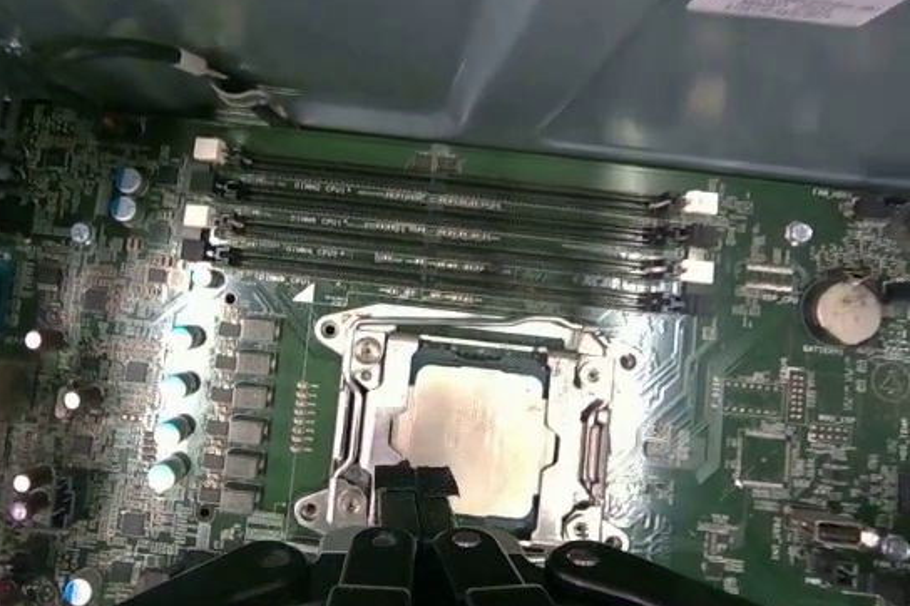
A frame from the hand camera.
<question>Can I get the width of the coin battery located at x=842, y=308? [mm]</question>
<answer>Around 24 millimetres</answer>
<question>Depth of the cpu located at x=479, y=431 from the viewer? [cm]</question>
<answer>Around 20.0 centimetres</answer>
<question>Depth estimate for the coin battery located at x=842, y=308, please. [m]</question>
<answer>Around 0.206 metres</answer>
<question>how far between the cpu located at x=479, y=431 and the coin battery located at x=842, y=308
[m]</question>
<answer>Around 0.121 metres</answer>
